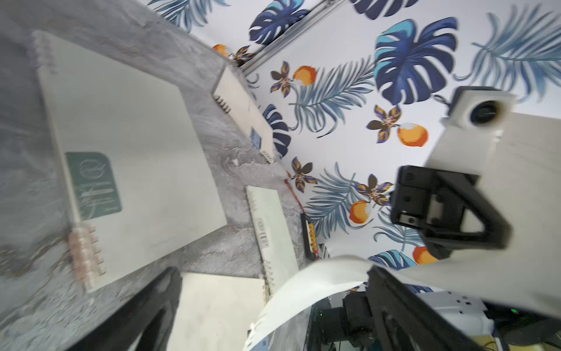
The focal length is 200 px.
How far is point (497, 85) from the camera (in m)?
0.55
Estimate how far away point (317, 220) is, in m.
0.79
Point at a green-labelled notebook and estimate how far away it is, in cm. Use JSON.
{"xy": [136, 158], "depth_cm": 25.8}
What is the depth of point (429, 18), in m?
0.58
